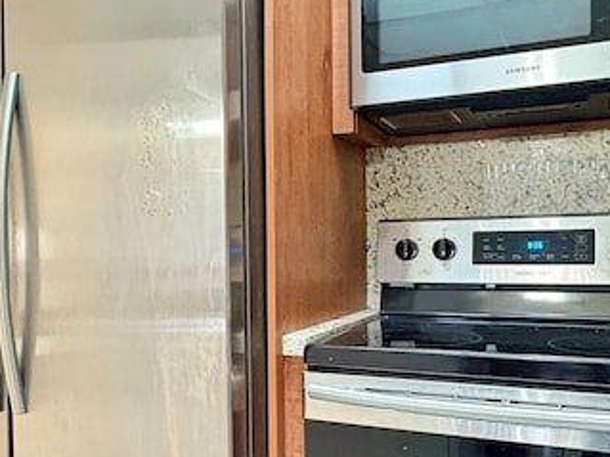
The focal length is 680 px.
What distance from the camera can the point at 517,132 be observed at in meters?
1.90

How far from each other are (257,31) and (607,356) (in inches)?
35.0

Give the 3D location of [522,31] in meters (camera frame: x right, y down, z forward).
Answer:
(0.46, -0.42, 1.57)

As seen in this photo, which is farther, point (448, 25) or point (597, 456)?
point (448, 25)

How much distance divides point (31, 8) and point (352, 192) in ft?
3.09

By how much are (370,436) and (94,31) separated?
958 millimetres

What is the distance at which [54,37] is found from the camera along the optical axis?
136 centimetres

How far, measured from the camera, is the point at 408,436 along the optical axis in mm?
1302

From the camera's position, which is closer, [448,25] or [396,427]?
[396,427]

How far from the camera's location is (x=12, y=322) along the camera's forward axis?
4.43 ft

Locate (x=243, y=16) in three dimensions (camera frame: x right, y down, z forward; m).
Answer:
(-0.12, -0.40, 1.32)

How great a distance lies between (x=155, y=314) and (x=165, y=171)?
10.8 inches

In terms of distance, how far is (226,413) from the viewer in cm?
124

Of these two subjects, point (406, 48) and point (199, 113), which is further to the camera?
point (406, 48)

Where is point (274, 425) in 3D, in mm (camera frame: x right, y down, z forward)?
(-64, 400, 1371)

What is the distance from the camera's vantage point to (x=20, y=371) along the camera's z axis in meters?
1.35

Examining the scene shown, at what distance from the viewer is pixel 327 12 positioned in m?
1.71

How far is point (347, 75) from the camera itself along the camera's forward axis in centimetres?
170

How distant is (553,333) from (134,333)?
942 mm

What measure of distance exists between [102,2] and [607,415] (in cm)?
118

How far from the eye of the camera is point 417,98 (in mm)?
1641
